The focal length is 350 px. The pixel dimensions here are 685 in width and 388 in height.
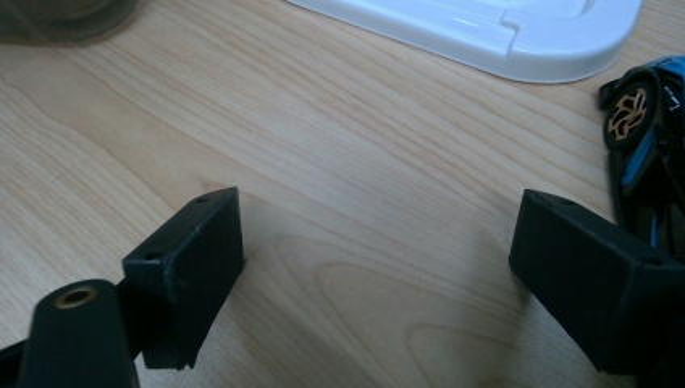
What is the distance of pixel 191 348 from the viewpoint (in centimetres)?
6.6

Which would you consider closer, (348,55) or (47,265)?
(47,265)

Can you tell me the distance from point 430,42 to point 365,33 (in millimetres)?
28

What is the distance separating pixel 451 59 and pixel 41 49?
169 millimetres

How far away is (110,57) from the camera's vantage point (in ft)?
0.467

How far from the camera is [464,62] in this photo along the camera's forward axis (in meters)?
0.138

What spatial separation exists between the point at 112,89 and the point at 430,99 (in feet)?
0.398

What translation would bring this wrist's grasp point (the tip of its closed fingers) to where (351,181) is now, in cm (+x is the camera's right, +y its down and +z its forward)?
(-0.6, -1.0, 0.2)

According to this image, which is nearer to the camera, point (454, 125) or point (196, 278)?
point (196, 278)

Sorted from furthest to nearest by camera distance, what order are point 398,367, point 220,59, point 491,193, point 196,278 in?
1. point 220,59
2. point 491,193
3. point 398,367
4. point 196,278

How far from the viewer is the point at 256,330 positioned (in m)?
0.093

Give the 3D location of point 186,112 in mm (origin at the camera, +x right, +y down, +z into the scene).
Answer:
(-57, -30, 128)

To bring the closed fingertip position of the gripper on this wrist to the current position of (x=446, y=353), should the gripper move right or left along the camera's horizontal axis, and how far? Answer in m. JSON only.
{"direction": "right", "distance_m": 0.018}

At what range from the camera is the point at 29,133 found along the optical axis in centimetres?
12.4

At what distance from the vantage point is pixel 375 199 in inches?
4.37

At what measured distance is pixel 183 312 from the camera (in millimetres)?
63

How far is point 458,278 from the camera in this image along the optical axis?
0.099 metres

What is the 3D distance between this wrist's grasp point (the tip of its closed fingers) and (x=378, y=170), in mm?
15

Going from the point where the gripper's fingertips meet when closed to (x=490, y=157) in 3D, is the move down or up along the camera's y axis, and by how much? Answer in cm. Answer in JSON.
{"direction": "up", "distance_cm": 1.9}

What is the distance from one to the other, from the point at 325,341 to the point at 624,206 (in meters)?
0.097

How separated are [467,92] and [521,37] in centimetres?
2.7

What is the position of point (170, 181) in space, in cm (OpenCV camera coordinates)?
(-5.6, -0.4, 11.4)

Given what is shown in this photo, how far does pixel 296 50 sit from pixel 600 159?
118 millimetres

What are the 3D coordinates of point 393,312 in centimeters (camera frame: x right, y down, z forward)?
(1.4, 3.2, 9.5)

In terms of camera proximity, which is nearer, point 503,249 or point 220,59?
point 503,249

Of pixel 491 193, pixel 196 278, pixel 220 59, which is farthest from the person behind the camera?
pixel 220 59

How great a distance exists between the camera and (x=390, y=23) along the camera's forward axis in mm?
142
